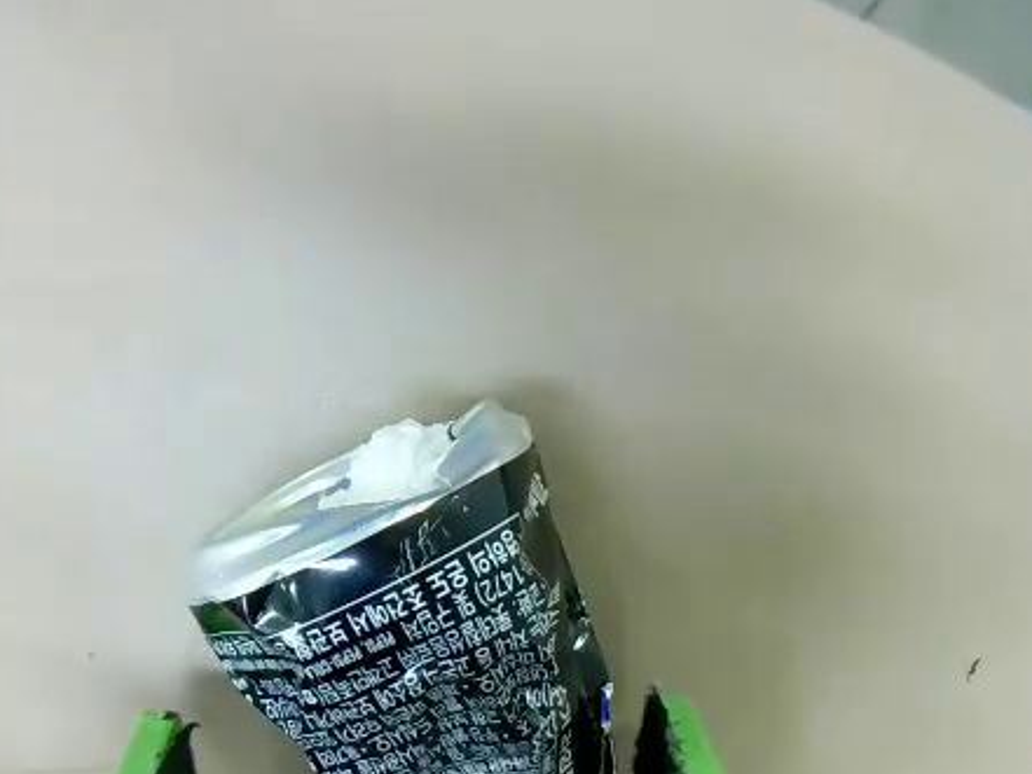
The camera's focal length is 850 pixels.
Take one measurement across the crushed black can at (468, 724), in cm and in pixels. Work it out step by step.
True size ≈ 4.6 cm
Edges: (319, 772), (607, 681)
Size in the image = √((607 − 319)² + (772 − 681)²) = 302 px
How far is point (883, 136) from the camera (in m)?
0.135
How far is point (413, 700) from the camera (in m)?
0.114
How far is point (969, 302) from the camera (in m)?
0.141
